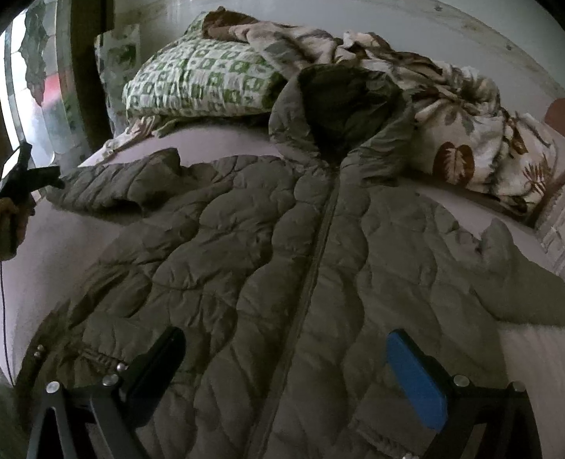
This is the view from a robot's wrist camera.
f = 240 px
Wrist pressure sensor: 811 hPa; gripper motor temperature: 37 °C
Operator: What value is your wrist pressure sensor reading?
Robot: My wrist pressure sensor reads 811 hPa.
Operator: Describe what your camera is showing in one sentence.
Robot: A dark quilted jacket with a hood lies spread out on a pale bed, with a green patterned pillow and a leaf-print blanket behind it and black gripper fingers at the bottom of the view.
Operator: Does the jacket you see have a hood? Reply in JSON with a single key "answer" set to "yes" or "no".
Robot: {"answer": "yes"}
Operator: Looking at this photo, what's the depth of the surface at <306, 52>? Answer in a sentence.
Robot: Seen from the camera, the surface at <306, 52> lies at a depth of 48.7 cm.
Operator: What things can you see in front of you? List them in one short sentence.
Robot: I can see a quilted jacket, a pale bed sheet, a green patterned pillow, a leaf-print blanket, my gripper fingers, and a hand holding a black device at the left edge.
